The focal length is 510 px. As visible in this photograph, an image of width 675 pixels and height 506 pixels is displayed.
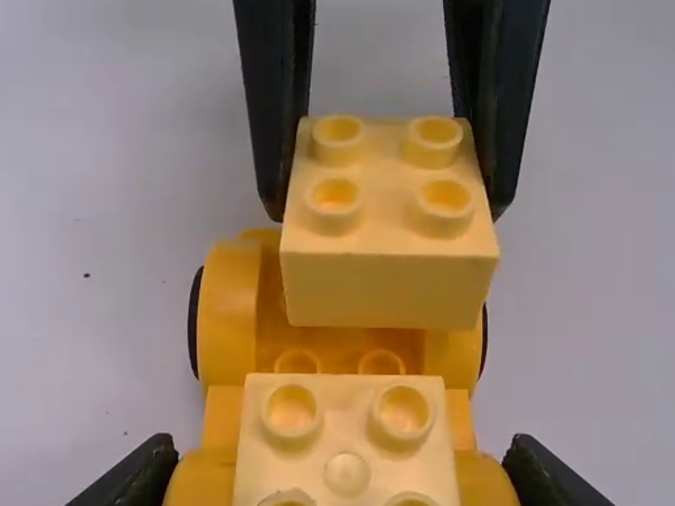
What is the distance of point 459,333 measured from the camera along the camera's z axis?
10.1 cm

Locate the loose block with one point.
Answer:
(388, 231)

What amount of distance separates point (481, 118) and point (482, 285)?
0.029m

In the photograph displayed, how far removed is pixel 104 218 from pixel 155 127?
4.2 centimetres

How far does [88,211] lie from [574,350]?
0.459 ft

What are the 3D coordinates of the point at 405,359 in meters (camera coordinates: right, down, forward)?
(0.014, 0.022, 0.104)

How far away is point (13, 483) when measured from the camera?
10.1cm

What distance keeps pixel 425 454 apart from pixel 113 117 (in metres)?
0.157

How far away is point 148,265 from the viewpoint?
13.8 cm

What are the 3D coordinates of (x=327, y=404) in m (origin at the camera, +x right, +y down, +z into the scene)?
(-0.002, 0.023, 0.078)

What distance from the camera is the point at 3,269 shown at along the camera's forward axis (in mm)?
135

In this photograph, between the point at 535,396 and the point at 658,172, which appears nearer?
the point at 535,396

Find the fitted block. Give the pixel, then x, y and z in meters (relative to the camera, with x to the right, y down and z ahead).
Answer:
(349, 479), at (0.002, 0.032, 0.070)

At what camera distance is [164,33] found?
21.3cm

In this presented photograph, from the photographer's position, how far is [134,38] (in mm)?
209

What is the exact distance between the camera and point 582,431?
115mm

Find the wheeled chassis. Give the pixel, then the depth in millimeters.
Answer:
(334, 346), 105 millimeters

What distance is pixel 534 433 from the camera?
0.376ft

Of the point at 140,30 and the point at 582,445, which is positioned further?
the point at 140,30

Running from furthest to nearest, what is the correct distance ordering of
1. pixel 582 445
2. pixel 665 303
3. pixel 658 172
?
1. pixel 658 172
2. pixel 665 303
3. pixel 582 445
